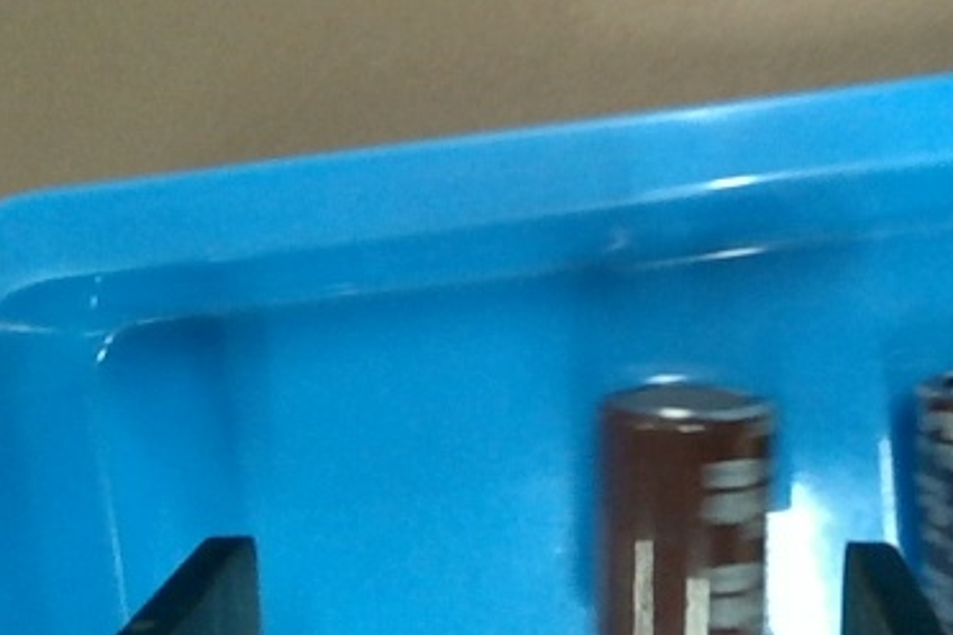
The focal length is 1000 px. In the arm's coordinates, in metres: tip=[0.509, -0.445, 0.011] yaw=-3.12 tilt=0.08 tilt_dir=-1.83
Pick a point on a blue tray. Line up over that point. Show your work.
Blue tray: at (344, 357)
Spot straight below the gripper: (554, 562)
Error right in the image ~ -0.037 m
Error up in the image ~ 0.038 m
Image right, in the arm's axes = (cos(yaw), sin(yaw)) = (cos(-3.12), sin(-3.12)) = (-1.000, -0.022)
Image up, in the arm's axes = (-sin(yaw), cos(yaw)) = (0.022, -1.000)
Move = error right * image right + error up * image up = -0.037 * (-1.000, -0.022) + 0.038 * (0.022, -1.000) = (0.038, -0.037) m
Target = tip + move = (0.509, -0.445) + (0.038, -0.037) = (0.547, -0.482) m
Distance to move = sqrt(0.038**2 + (-0.037)**2) = 0.053 m
Lined up to begin with (within 0.02 m)? 0.053 >= 0.02, so no
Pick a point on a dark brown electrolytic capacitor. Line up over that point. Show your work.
Dark brown electrolytic capacitor: at (682, 446)
Spot straight below the gripper: (554, 562)
Error right in the image ~ 0.021 m
Error up in the image ~ 0.028 m
Image right, in the arm's axes = (cos(yaw), sin(yaw)) = (cos(-3.12), sin(-3.12)) = (-1.000, -0.022)
Image up, in the arm's axes = (-sin(yaw), cos(yaw)) = (0.022, -1.000)
Move = error right * image right + error up * image up = 0.021 * (-1.000, -0.022) + 0.028 * (0.022, -1.000) = (-0.020, -0.028) m
Target = tip + move = (0.509, -0.445) + (-0.020, -0.028) = (0.489, -0.473) m
Distance to move = sqrt((-0.020)**2 + (-0.028)**2) = 0.034 m
Lined up to begin with (within 0.02 m)? 0.034 >= 0.02, so no
